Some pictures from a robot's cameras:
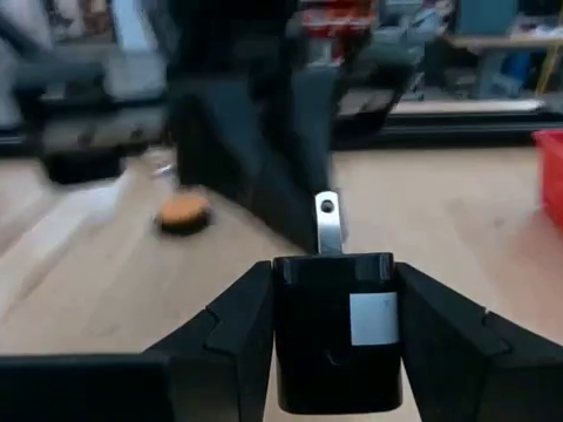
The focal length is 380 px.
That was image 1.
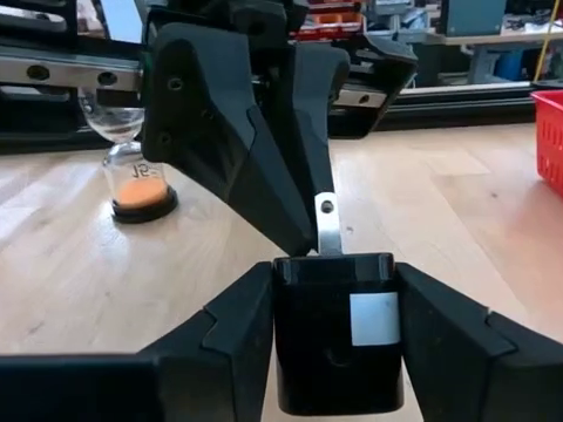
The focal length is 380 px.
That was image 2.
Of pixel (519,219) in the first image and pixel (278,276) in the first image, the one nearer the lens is pixel (278,276) in the first image.
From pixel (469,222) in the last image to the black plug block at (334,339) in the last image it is 0.169 metres.
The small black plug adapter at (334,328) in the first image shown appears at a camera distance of 0.090 metres.
